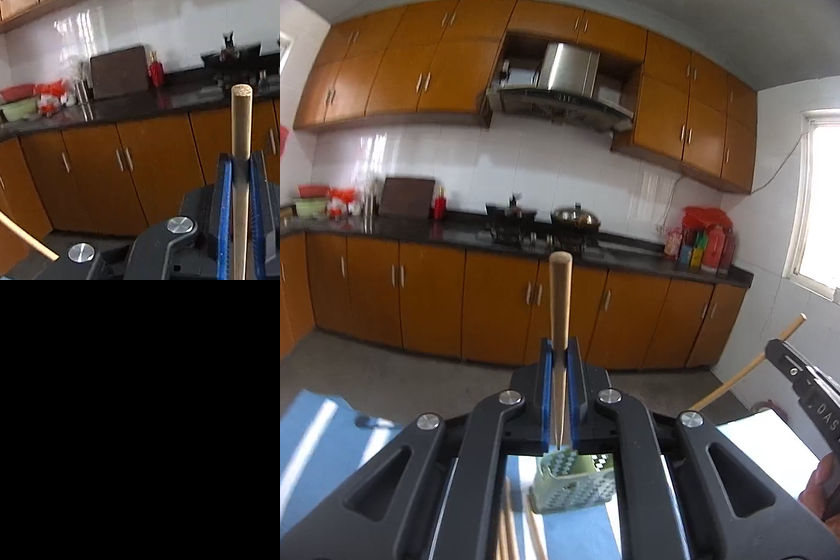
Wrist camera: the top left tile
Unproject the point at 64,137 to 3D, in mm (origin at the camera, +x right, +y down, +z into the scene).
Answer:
(-424, -4, 1763)

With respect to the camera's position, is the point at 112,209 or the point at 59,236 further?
the point at 59,236

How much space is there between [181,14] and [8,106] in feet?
4.67

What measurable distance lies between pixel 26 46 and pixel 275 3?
1935mm

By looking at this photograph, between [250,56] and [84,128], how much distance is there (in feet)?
3.02

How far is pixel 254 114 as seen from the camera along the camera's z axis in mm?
1282

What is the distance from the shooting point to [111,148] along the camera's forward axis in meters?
1.64

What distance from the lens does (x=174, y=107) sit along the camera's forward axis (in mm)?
1424

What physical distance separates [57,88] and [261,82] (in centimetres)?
149.3

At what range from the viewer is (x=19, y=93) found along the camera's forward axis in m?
2.25

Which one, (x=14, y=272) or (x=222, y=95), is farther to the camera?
(x=14, y=272)

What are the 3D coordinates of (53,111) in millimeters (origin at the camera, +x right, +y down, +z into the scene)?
(-619, -178, 2220)

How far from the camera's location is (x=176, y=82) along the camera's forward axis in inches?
76.31

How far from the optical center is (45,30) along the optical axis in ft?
7.66

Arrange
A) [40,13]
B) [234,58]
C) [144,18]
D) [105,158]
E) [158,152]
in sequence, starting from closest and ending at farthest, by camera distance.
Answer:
[234,58], [158,152], [105,158], [144,18], [40,13]

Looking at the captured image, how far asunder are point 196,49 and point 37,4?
3.488 ft

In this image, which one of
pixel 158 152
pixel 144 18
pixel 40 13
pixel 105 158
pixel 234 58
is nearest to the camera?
pixel 234 58

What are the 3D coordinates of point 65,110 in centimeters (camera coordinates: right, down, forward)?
(-51.4, -17.8, 214.0)

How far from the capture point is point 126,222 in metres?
1.79

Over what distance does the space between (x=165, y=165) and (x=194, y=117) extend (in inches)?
11.54

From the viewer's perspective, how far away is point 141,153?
1574 millimetres

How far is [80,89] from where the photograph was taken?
7.220 ft

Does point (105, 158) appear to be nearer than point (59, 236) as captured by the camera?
Yes
